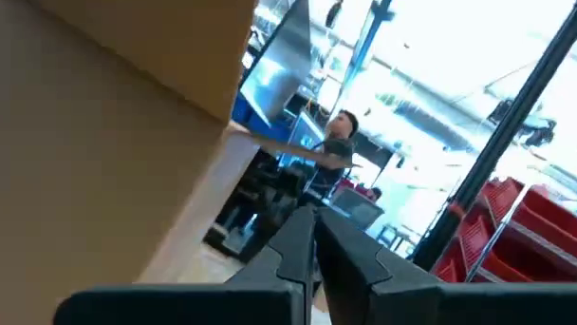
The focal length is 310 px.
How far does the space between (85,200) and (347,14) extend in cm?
441.0

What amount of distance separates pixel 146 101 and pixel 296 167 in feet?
1.558

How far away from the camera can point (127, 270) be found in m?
0.257

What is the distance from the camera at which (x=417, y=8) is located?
379.8 centimetres

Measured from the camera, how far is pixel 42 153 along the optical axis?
25.2cm

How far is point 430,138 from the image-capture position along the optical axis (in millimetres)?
4038

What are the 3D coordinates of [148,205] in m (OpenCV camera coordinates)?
(-0.118, 0.036, 0.256)

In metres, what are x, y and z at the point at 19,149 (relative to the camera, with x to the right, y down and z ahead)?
(-0.224, -0.011, 0.252)

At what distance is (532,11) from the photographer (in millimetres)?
3239

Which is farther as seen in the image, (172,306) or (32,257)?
(32,257)

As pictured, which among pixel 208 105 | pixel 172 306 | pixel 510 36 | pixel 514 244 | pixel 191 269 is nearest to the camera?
pixel 172 306

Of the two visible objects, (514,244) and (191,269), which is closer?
(191,269)

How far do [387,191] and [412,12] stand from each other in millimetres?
2269

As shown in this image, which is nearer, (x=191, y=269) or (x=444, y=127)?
(x=191, y=269)

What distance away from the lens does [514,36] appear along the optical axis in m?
3.464

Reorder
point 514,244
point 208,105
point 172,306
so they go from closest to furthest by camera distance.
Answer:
point 172,306 → point 208,105 → point 514,244

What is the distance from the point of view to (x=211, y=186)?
0.308m

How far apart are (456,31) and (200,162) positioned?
435.9 centimetres

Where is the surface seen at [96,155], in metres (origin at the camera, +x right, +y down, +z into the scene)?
(-0.160, -0.006, 0.253)

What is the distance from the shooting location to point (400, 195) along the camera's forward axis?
157.71 inches

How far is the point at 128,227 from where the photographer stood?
256 millimetres

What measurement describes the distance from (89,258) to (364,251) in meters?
0.270

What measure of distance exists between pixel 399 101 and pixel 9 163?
428.1 cm
